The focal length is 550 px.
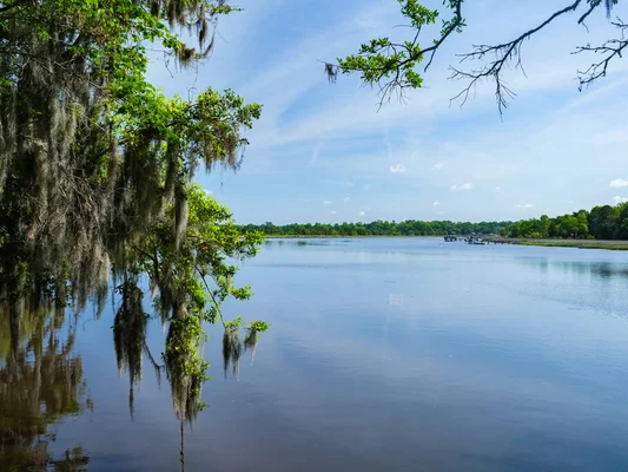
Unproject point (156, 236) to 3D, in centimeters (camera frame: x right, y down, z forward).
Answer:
(-252, 1, 883)

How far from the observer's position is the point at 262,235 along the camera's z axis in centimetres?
1098

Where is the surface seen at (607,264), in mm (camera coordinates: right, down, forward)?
(29049, 2862, 54256)

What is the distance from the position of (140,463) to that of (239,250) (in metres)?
4.02

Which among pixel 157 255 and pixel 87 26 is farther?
pixel 157 255

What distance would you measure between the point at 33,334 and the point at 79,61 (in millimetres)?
11465

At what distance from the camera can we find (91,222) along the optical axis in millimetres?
7116

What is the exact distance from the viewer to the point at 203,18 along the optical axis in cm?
932

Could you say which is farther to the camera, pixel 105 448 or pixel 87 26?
pixel 105 448

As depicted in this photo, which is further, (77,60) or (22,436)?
(22,436)

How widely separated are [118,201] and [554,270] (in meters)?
47.8

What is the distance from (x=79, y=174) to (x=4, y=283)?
2.12 metres

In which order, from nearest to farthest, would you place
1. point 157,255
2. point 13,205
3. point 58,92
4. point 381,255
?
1. point 58,92
2. point 13,205
3. point 157,255
4. point 381,255

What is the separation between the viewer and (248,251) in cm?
1052

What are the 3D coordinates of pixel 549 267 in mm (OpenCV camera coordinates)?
(22985, 3049, 53515)

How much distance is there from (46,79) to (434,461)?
8.52 meters

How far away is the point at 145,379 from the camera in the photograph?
1448cm

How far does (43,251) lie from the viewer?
7.05m

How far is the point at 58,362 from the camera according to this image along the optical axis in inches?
626

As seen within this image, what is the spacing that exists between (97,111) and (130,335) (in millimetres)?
3237

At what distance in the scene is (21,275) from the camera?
8.33 m

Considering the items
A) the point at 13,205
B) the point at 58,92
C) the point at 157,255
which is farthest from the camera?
the point at 157,255

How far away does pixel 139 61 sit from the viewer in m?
8.01
